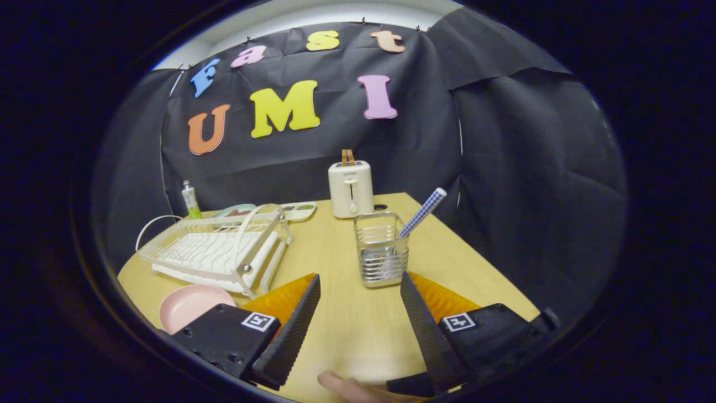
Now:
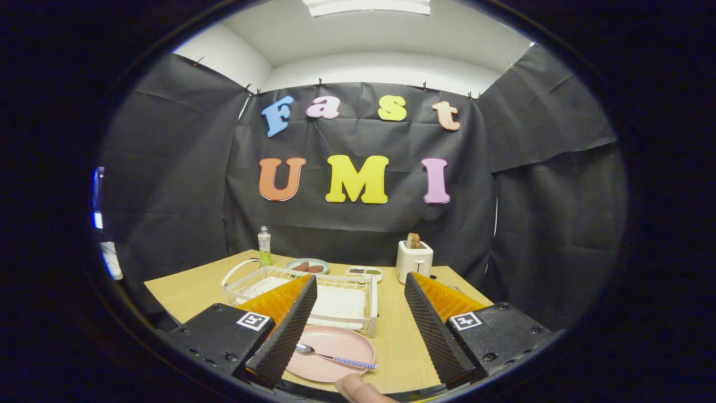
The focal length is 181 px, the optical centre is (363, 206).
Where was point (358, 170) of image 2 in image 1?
[283, 98]
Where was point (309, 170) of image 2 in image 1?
[233, 113]
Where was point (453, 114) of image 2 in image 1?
[396, 40]
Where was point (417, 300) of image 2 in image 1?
on the gripper
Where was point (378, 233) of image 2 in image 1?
[313, 160]
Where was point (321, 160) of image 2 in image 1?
[245, 100]
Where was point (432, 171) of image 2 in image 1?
[371, 87]
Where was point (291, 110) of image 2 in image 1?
[216, 68]
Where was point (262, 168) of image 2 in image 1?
[190, 127]
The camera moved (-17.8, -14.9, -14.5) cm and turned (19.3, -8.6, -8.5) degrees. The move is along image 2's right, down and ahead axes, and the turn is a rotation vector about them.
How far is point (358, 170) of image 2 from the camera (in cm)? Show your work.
Same point in image 1: (283, 98)
Lens distortion: too large to triangulate
Depth ≈ 103.0 cm
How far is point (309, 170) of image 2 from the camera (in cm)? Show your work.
Same point in image 1: (233, 113)
Lens distortion: too large to triangulate
Depth ≈ 101.5 cm
